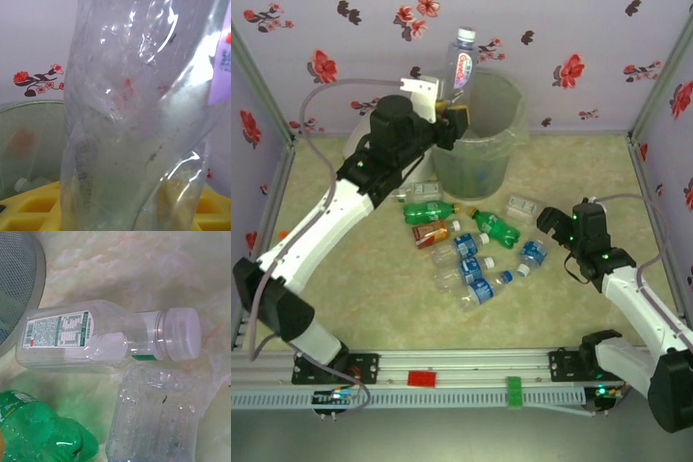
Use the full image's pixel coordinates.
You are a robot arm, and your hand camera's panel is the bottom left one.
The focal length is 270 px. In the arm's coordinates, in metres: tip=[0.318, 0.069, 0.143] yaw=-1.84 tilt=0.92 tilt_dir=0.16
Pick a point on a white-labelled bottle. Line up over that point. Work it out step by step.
White-labelled bottle: at (93, 340)
Going straight down, the gripper lands at: (216, 431)
Error right in the image ≈ -0.071 m
Error up in the image ≈ 0.069 m
Image right, in the arm's axes = (cos(yaw), sin(yaw)) = (cos(-1.84), sin(-1.84)) = (-0.266, -0.964)
Image up, in the arm's axes = (-sin(yaw), cos(yaw)) = (0.964, -0.266)
Move = error right · image right + error up · image up = -0.071 · (-0.266, -0.964) + 0.069 · (0.964, -0.266) = (0.085, 0.050) m
Goal = tip + move = (0.318, 0.069) + (0.085, 0.050) = (0.403, 0.119) m
Distance to move = √(0.085² + 0.050²) = 0.099 m
Lined up before moving (within 0.02 m)? 0.099 ≥ 0.02, so no
